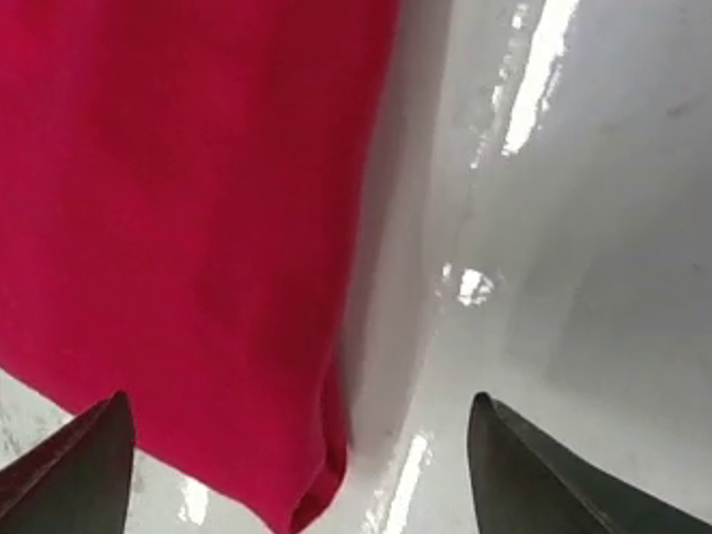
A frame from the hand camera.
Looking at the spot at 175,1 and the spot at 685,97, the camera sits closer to the spot at 685,97.
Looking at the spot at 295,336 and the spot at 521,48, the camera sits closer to the spot at 521,48.
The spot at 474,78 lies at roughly 148mm from the camera.
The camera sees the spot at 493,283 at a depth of 160mm.
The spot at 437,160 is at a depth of 157mm.
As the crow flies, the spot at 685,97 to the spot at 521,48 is 27mm.
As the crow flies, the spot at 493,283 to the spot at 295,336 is 41mm.
